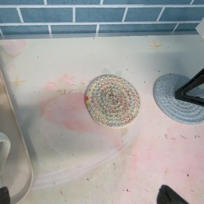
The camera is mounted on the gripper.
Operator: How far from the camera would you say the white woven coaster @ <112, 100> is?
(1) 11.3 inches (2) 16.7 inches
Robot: (1) 11.3 inches
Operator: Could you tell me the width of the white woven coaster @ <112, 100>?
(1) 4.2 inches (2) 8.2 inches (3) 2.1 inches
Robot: (1) 4.2 inches
